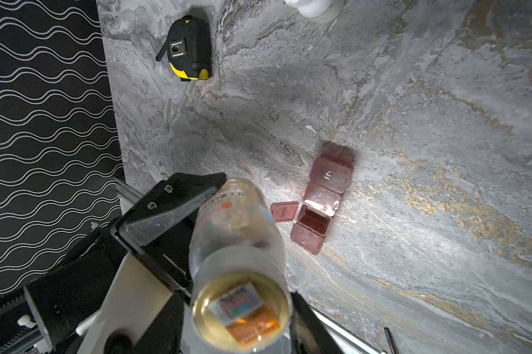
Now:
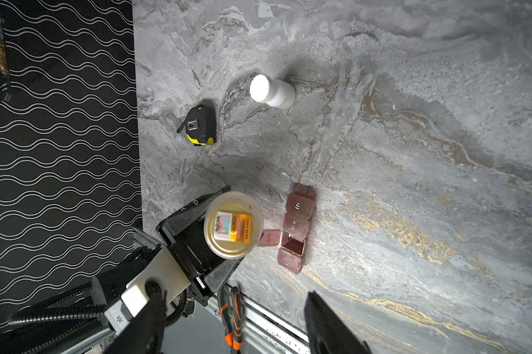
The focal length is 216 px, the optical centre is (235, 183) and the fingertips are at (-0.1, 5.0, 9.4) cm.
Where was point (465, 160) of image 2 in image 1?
out of view
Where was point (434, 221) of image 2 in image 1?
out of view
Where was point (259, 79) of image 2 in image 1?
out of view
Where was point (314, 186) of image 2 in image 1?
[353, 148]
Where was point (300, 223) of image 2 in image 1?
[329, 196]
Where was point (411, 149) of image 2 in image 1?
out of view
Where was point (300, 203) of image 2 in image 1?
[332, 172]
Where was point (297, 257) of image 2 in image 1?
[318, 237]
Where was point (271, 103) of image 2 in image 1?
[307, 9]
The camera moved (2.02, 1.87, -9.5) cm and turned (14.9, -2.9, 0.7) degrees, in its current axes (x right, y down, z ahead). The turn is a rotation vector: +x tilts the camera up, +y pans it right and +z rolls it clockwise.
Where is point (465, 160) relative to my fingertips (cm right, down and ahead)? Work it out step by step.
Same point in image 1: out of view, so can't triangulate
Depth: about 21.5 cm
Right of the camera: about 23.0 cm
Down from the camera: about -2.1 cm
From the fingertips = (right, down, depth) - fingertips = (23.0, -2.1, 21.5) - (-0.1, 5.0, 9.4) = (23.1, -7.1, 12.1) cm
Between the fingers? no
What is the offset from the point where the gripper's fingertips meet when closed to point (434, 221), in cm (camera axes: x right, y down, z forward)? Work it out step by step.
Same point in image 1: out of view, so can't triangulate
Depth: about 23.5 cm
Right of the camera: about 21.8 cm
Down from the camera: about 3.9 cm
From the fingertips = (right, down, depth) - fingertips = (21.8, 3.9, 23.5) - (-0.1, 5.0, 9.4) = (21.9, -1.1, 14.1) cm
Between the fingers? no
